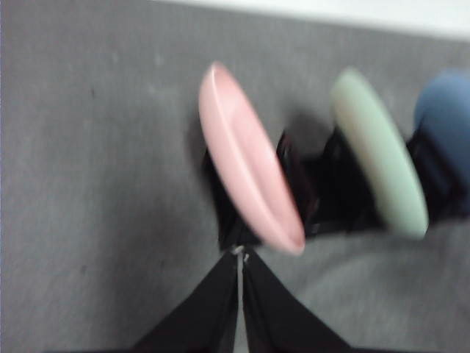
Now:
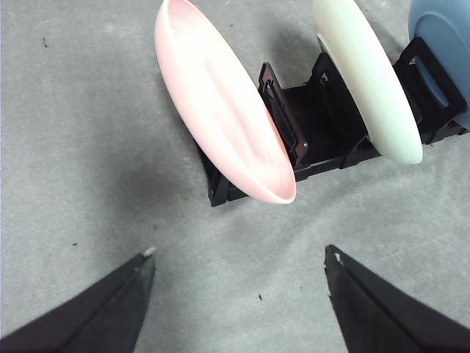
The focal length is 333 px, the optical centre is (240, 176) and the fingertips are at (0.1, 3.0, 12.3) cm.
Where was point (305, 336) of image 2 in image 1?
out of view
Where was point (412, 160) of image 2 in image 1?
[418, 231]
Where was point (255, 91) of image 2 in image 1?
[275, 154]
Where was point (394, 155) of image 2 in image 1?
[401, 225]
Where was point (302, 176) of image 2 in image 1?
[311, 232]
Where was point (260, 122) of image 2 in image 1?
[277, 180]
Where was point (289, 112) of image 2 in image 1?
[303, 174]
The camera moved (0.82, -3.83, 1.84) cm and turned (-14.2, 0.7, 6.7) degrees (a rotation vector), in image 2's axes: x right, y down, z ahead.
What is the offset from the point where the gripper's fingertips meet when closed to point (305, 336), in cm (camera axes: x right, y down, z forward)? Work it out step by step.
Match in image 1: out of view, so can't triangulate
Depth ≈ 31.5 cm
Right of the camera = (x − centre x) × depth ÷ focal length = (305 − 240) × 31.5 ÷ 333 = 6.1 cm
Down from the camera = (y − centre y) × depth ÷ focal length = (336 − 176) × 31.5 ÷ 333 = 15.1 cm
Offset = (right, down, depth) − fingertips = (6.1, 15.1, 31.5) − (0.1, 3.0, 12.3) = (6.0, 12.1, 19.2) cm
Is that point where the fingertips would close? no
